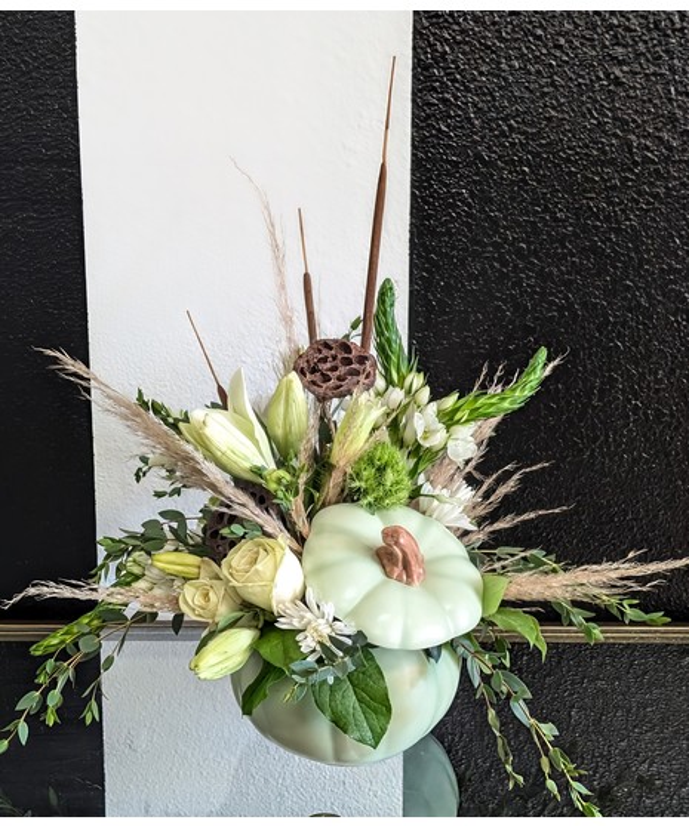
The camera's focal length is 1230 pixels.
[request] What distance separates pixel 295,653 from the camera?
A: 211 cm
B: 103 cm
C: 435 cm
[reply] B: 103 cm
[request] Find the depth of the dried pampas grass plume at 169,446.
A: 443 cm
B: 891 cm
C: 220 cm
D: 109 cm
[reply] D: 109 cm
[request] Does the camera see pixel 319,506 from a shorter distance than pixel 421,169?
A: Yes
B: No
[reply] A: Yes
